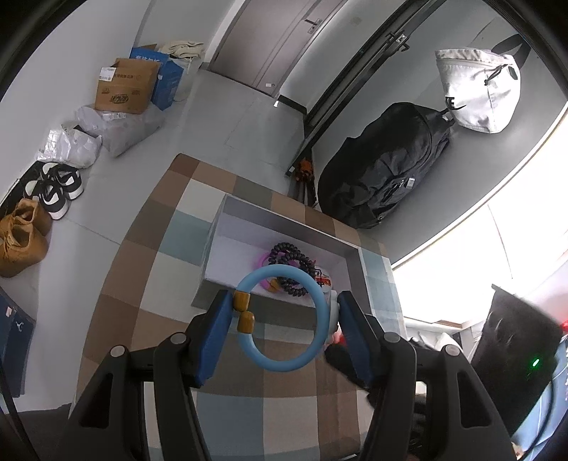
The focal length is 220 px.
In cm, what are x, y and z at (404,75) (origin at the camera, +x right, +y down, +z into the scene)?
(57.0, -78.2, 68.3)

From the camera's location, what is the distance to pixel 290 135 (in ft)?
5.176

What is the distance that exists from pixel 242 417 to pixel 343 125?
1.304 metres

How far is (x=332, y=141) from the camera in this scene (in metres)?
1.144

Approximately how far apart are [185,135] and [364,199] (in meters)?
0.947

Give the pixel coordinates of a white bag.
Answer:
[479, 95]

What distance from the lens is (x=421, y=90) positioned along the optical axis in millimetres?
573

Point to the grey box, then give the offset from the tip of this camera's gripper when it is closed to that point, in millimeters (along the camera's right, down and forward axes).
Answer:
(280, 218), offset (-3, -59, 101)

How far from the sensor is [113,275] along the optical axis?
0.156m

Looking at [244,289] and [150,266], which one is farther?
[150,266]

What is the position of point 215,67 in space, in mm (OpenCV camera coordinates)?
(-725, -1868, 1711)

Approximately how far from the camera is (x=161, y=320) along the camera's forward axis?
16.3 cm

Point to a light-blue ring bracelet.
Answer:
[312,301]

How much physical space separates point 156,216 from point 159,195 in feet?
0.105

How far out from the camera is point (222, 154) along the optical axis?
1027 millimetres

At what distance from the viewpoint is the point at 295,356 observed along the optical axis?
0.211 metres

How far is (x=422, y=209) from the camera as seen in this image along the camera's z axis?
0.479 m

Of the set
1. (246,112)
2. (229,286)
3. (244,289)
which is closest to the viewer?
(244,289)

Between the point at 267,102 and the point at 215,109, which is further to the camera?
the point at 267,102

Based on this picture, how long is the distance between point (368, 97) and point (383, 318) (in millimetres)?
1128

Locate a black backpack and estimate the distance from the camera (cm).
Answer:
(386,170), 47.5 cm
